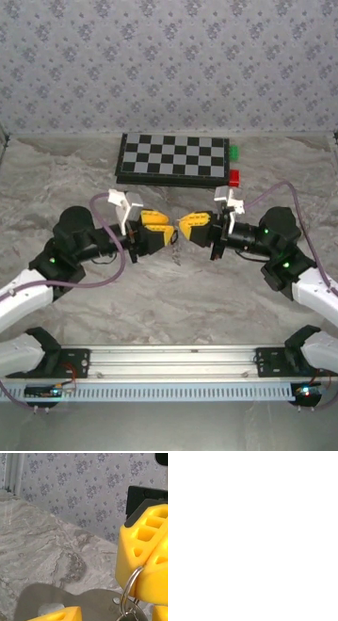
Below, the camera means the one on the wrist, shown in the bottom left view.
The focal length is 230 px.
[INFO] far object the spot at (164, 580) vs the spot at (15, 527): the spot at (15, 527)
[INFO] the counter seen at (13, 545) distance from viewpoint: 584 mm
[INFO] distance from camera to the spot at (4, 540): 592 mm
